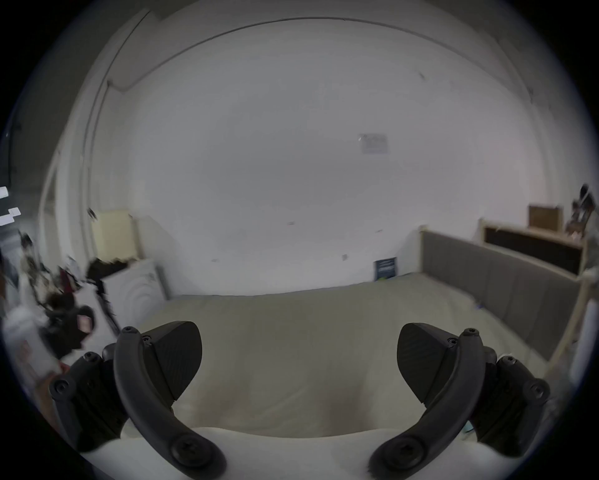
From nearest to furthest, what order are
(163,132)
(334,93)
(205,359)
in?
(205,359) → (334,93) → (163,132)

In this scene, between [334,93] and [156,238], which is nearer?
[334,93]

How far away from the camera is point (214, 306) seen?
1.054 meters

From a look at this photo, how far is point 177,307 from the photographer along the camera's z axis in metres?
1.021

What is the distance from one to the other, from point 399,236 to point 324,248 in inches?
22.29

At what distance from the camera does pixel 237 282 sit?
4.280ft

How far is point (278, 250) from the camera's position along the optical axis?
4.082 ft

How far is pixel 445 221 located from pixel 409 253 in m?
0.423

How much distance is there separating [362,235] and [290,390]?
1027 millimetres

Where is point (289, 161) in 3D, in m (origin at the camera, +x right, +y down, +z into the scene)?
(-0.073, -0.538, 1.136)

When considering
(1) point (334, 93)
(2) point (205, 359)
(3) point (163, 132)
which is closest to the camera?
(2) point (205, 359)

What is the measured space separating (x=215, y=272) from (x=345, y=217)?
108.3 cm

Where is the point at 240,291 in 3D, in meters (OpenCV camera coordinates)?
(-0.469, 0.404, 1.315)

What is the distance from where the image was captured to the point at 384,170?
1101 millimetres

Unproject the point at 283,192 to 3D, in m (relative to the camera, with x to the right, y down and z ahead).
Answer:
(-0.109, -0.321, 1.175)

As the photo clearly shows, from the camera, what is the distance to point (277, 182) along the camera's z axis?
1166mm

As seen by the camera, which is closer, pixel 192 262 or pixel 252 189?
pixel 252 189

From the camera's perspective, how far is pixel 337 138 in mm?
1085

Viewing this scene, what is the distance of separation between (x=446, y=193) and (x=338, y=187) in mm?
923

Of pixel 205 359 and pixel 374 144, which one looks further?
pixel 374 144

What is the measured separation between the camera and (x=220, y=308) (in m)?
1.026

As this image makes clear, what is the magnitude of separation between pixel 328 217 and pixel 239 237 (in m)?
0.651

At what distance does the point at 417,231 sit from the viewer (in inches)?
45.07
